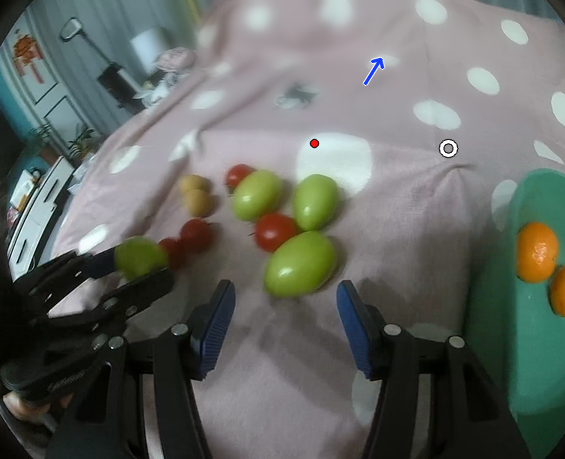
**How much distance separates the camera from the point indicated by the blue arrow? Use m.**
Approximately 0.308m

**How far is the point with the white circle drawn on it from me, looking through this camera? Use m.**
Approximately 0.185m

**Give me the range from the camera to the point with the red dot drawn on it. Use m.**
Approximately 0.193m

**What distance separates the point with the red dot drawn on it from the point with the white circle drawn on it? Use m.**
Approximately 0.149m

